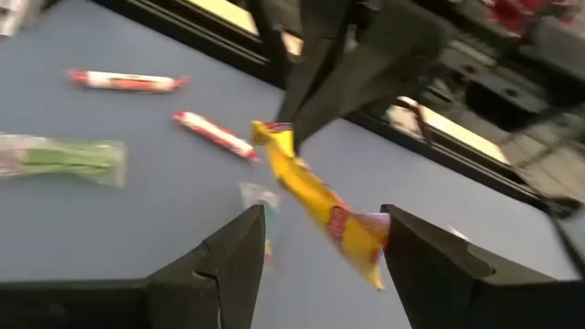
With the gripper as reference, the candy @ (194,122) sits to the left.
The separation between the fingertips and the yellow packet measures 1.5cm.
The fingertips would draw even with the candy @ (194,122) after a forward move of 15.4cm.
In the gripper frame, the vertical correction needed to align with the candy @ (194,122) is 0.2cm up.
